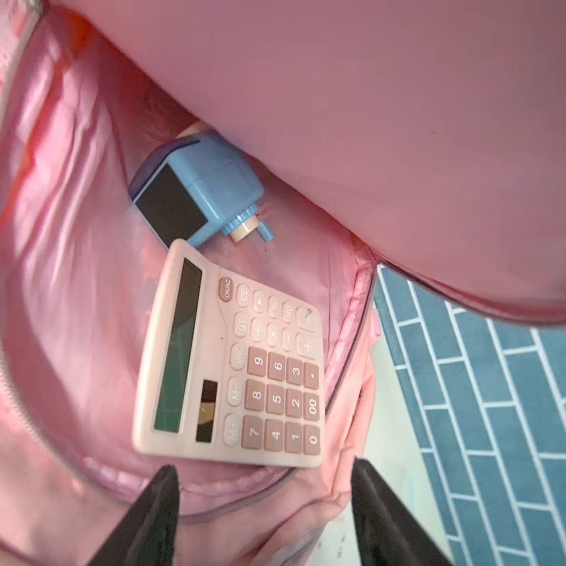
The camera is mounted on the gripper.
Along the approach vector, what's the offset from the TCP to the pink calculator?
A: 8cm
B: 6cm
A
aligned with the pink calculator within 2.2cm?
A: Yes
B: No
B
